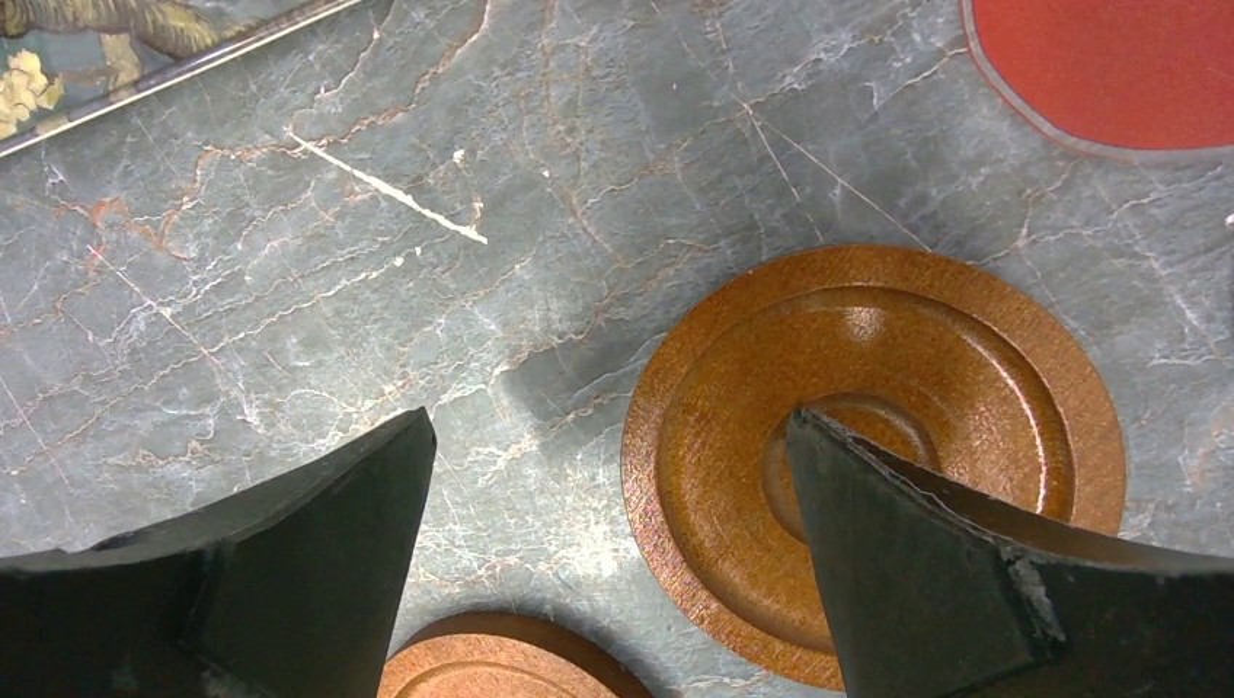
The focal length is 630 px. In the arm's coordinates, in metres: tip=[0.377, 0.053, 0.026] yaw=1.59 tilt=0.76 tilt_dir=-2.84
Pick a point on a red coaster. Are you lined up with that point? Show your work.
Red coaster: at (1112, 69)
Spot straight below the gripper: (620, 409)
Error right in the image ≈ 0.101 m
Error up in the image ≈ 0.077 m
Image right, in the arm's axes = (cos(yaw), sin(yaw)) = (cos(1.59), sin(1.59)) = (-0.019, 1.000)
Image up, in the arm's axes = (-sin(yaw), cos(yaw)) = (-1.000, -0.019)
Move = error right × image right + error up × image up = 0.101 × (-0.019, 1.000) + 0.077 × (-1.000, -0.019) = (-0.079, 0.100) m
Target = tip + move = (0.377, 0.053) + (-0.079, 0.100) = (0.298, 0.153) m
Distance to move = √((-0.079)² + 0.100²) = 0.127 m
Lined up (within 0.02 m)? 0.127 ≥ 0.02, so no
